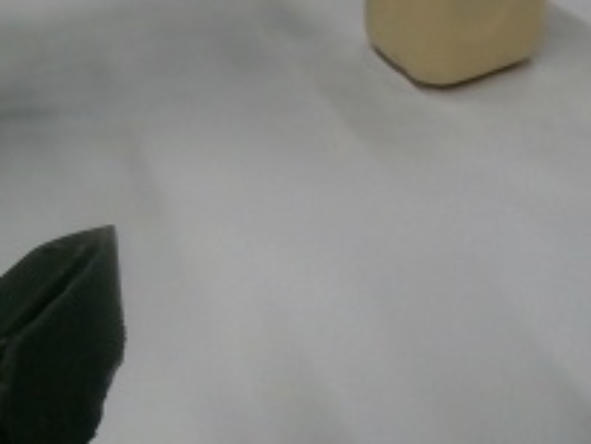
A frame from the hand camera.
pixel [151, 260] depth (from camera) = 27.7 cm
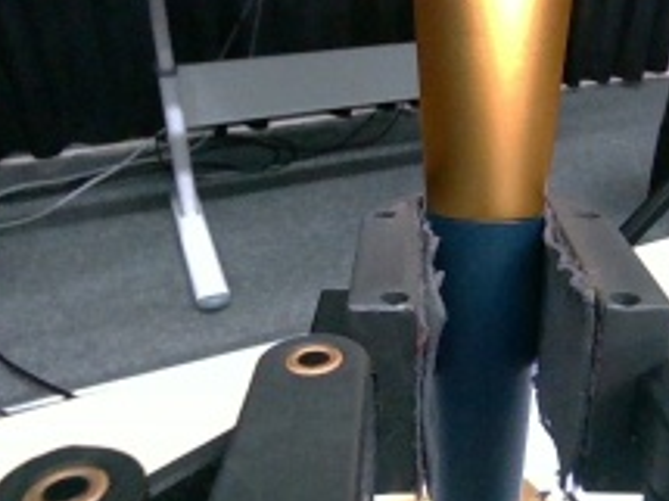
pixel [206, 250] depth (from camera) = 156.4 cm
